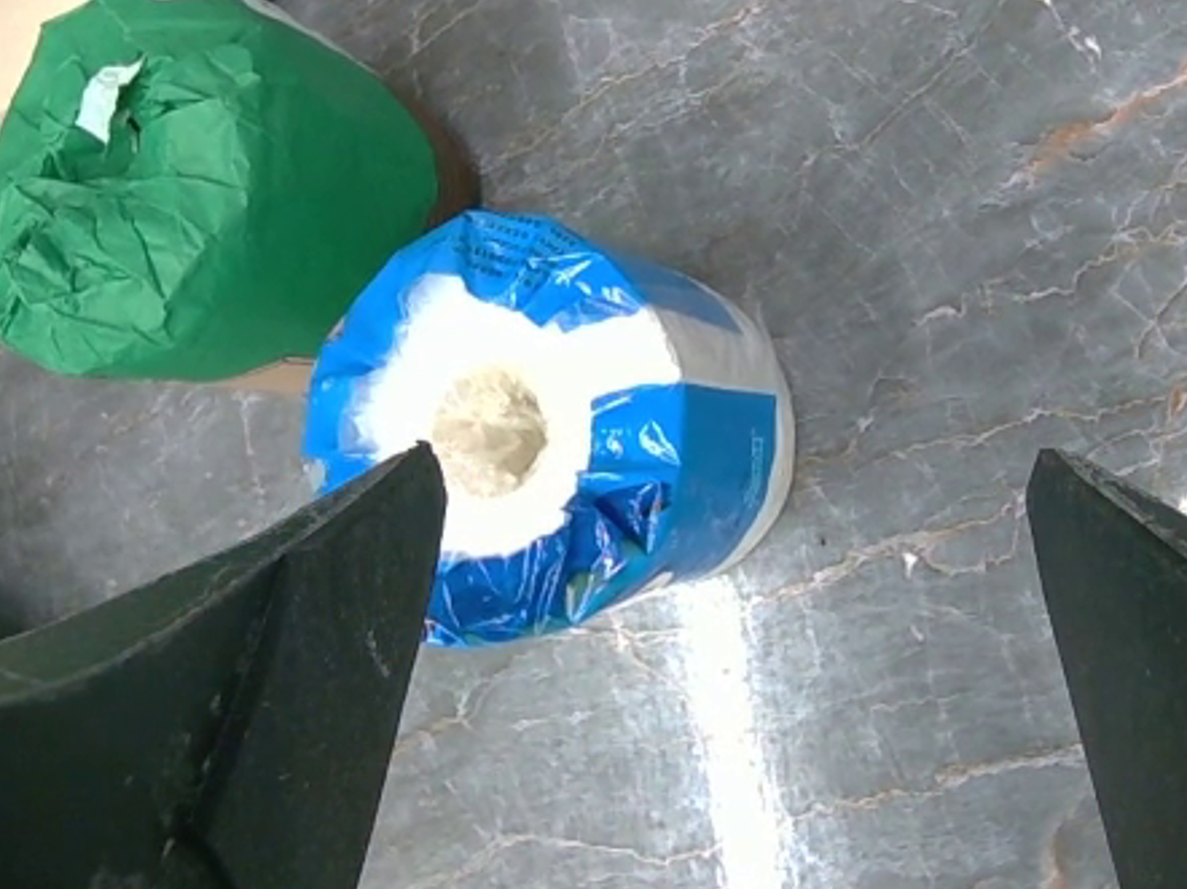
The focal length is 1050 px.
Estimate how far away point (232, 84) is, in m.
0.286
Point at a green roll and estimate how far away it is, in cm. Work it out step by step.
Location: (200, 175)
Opposite edges: (109, 375), (287, 19)
Apparent size = √((287 − 109)² + (375 − 19)²) = 398 px
Real size ≈ 11.4 cm
Distance from the camera = focal length × real size ÷ apparent size = 1050 × 11.4 ÷ 398 = 30.1 cm
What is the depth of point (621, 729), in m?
0.356
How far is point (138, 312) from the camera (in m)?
0.282
